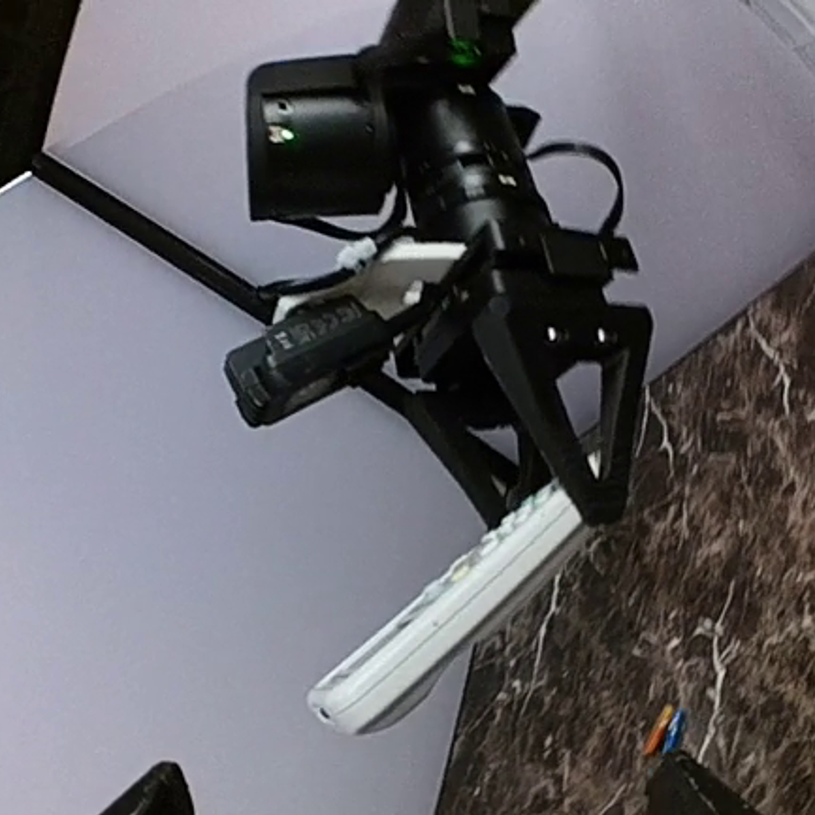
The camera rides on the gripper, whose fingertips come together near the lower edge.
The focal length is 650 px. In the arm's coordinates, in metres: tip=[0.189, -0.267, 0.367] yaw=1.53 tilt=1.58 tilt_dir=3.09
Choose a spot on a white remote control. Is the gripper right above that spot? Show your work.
White remote control: pixel (375, 687)
Where the gripper would land: right of the picture
Gap right in the picture ~ -0.038 m
Gap up in the picture ~ 0.067 m
Picture right, in the arm's axes = (cos(yaw), sin(yaw)) = (cos(1.53), sin(1.53)) = (0.041, 0.999)
Picture up, in the arm's axes = (-sin(yaw), cos(yaw)) = (-0.999, 0.041)
Move = gap right * picture right + gap up * picture up = -0.038 * (0.041, 0.999) + 0.067 * (-0.999, 0.041) = (-0.068, -0.035) m
New position = tip + move = (0.189, -0.267) + (-0.068, -0.035) = (0.121, -0.302) m
Distance to move = sqrt((-0.068)**2 + (-0.035)**2) = 0.076 m
Lined up (within 0.02 m)? 0.076 >= 0.02, so no
